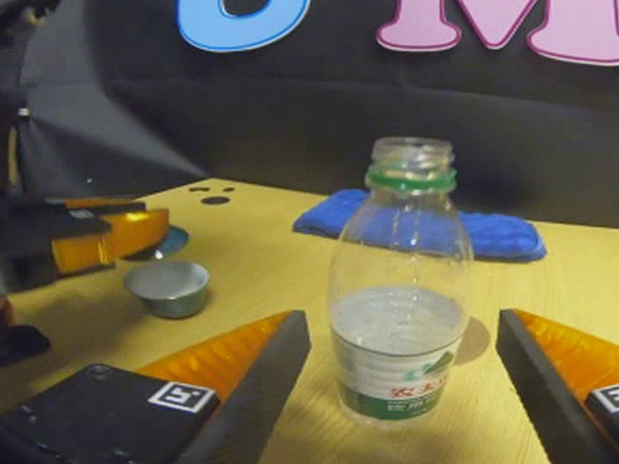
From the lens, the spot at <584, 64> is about 40.6 cm away.
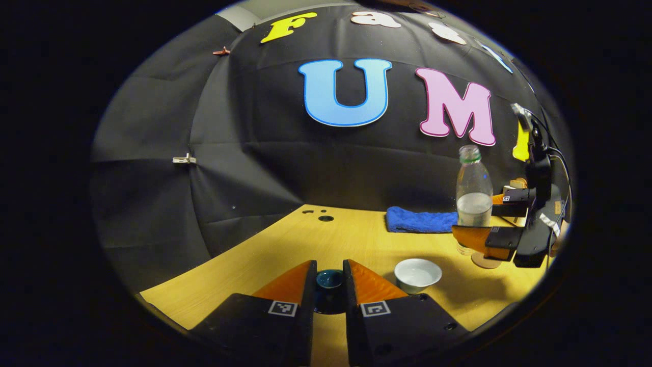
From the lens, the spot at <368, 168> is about 56.1 cm away.
